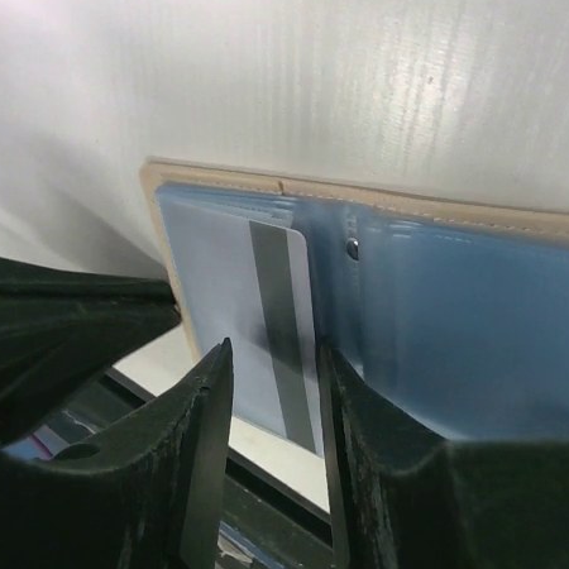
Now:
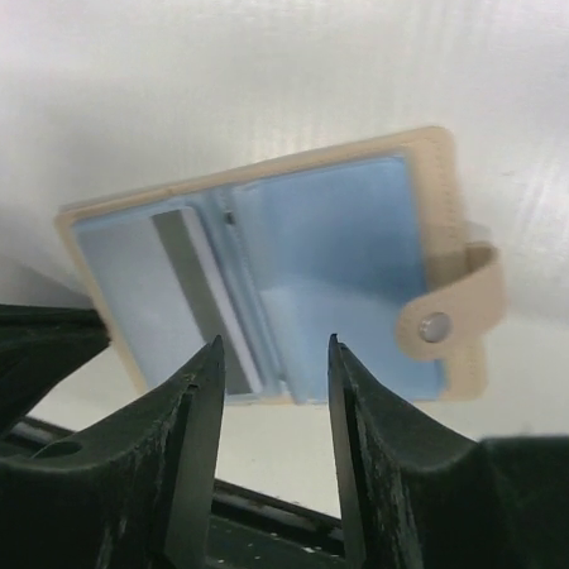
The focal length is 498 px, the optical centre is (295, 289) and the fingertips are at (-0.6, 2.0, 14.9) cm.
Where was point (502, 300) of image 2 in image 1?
out of view
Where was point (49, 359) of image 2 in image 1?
[102, 340]
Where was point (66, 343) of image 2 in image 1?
[123, 322]
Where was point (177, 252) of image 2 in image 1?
[268, 269]
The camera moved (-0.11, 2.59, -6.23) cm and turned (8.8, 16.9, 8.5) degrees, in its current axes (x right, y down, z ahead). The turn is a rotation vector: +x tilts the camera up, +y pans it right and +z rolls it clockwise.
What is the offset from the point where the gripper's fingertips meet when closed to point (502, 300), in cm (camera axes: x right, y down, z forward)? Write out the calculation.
In image 1: out of view, so can't triangulate
Estimated depth ≈ 17.4 cm
Right of the camera = (x − centre x) × depth ÷ focal length = (502 − 295) × 17.4 ÷ 498 = 7.2 cm
Down from the camera = (y − centre y) × depth ÷ focal length = (300 − 289) × 17.4 ÷ 498 = 0.4 cm
Offset = (right, down, depth) − fingertips = (7.2, 0.4, 17.4) − (-0.6, 2.0, 14.9) = (7.8, -1.6, 2.5) cm
Between the fingers? no
